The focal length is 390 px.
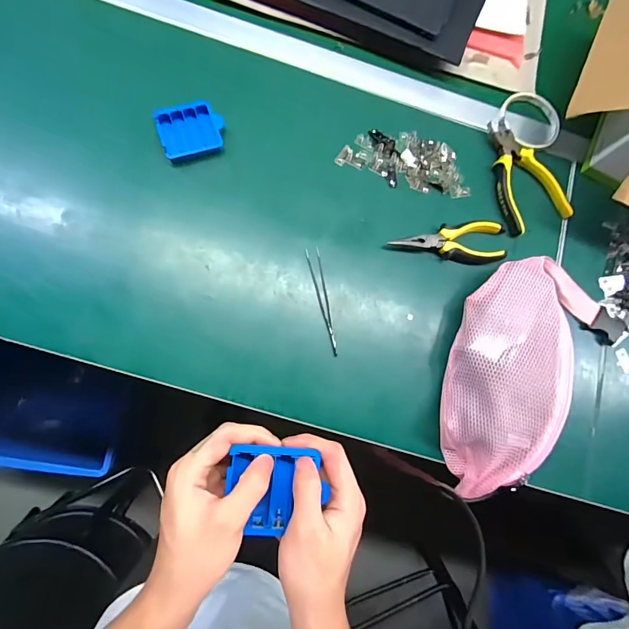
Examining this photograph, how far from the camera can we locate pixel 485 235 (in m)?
0.52

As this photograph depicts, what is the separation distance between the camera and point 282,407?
44.9cm

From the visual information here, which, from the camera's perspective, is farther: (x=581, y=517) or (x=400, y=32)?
(x=581, y=517)

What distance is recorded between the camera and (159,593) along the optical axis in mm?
252

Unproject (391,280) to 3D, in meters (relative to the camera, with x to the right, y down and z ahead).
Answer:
(0.097, -0.043, 0.499)

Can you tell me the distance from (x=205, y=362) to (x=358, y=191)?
0.29 meters

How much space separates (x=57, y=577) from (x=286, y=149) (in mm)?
816

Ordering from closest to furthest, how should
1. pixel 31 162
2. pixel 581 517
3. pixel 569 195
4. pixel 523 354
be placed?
1. pixel 523 354
2. pixel 31 162
3. pixel 569 195
4. pixel 581 517

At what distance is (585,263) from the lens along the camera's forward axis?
0.53m

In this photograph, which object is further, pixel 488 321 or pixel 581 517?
pixel 581 517

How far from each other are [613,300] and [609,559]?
451 mm

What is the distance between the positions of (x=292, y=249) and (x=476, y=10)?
402 millimetres

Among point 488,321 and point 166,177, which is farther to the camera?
point 166,177

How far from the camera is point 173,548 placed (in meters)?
0.26

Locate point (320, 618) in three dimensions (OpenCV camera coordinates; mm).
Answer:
(4, 204, 264)

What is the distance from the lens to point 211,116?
48.5cm

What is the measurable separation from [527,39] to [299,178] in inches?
15.51

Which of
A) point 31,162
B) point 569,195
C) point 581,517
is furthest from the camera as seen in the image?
point 581,517

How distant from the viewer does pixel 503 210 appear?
51.5cm

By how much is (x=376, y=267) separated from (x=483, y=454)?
0.25m

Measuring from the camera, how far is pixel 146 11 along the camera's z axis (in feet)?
2.04

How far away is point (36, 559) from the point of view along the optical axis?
2.210ft

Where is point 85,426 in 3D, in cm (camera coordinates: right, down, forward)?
(-78.0, 38.3, 134.0)
